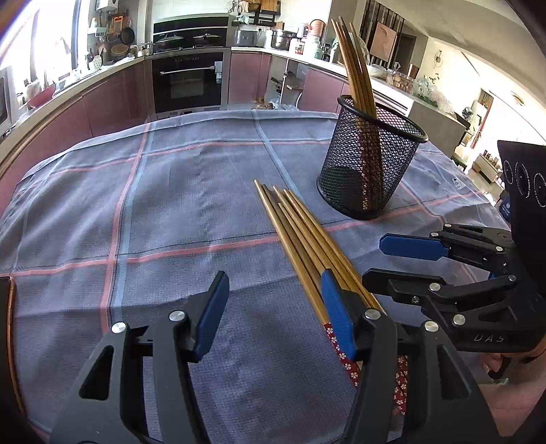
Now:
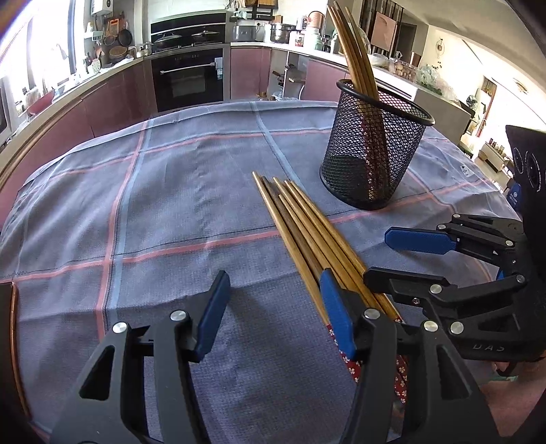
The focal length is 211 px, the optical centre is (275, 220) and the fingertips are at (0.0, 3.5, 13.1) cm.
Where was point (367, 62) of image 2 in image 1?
[367, 77]
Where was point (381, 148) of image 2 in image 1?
[376, 162]
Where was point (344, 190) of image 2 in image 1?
[340, 200]
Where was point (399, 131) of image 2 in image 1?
[394, 147]
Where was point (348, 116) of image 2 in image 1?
[347, 131]
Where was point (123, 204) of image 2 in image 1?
[127, 205]
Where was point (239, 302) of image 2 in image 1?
[240, 303]
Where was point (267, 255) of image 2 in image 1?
[267, 259]
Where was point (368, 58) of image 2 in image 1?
[367, 72]
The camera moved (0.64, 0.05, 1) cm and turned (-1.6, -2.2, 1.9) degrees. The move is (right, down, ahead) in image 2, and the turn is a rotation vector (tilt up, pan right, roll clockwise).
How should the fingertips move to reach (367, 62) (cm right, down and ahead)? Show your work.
Same point in image 1: (367, 77)
Lens distortion: too large to triangulate
Estimated depth ≈ 14.1 cm
Right of the camera ≈ 8.7 cm
Down from the camera ≈ -14.8 cm
Offset = (right, down, depth) - fingertips = (8.7, -14.8, 14.1) - (0.0, 3.5, 13.1) = (8.7, -18.3, 1.0) cm
Is that point where the fingertips would close? no
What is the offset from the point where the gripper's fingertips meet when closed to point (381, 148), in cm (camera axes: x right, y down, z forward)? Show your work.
Same point in image 1: (376, 162)
Lens distortion: too large to triangulate
Estimated depth ≈ 13.7 cm
Right of the camera ≈ 7.9 cm
Down from the camera ≈ -5.4 cm
Offset = (right, down, depth) - fingertips = (7.9, -5.4, 13.7) - (0.0, 3.5, 13.1) = (7.9, -8.9, 0.6) cm
Is that point where the fingertips would close? no
